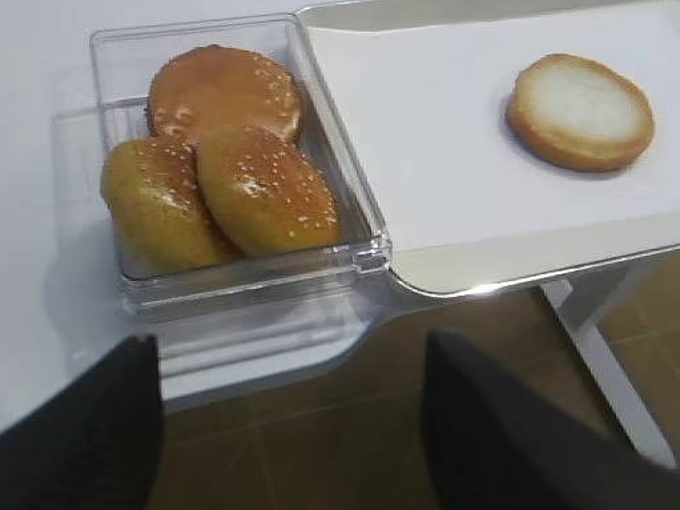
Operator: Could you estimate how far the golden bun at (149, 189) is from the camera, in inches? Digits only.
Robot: 11.8
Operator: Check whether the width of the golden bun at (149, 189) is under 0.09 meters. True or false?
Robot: True.
